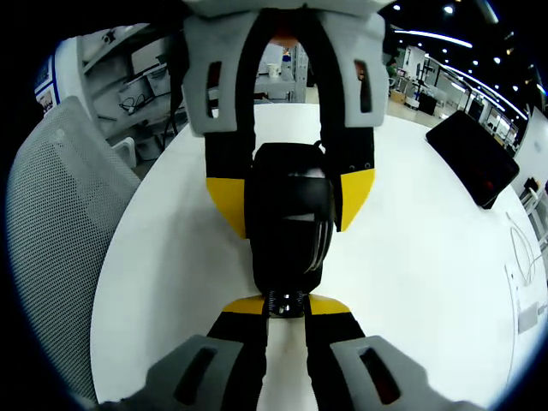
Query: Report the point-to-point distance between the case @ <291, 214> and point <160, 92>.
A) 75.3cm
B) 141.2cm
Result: B
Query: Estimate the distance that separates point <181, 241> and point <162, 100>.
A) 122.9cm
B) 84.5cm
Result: A
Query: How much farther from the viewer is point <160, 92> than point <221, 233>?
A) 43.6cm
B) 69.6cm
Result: B
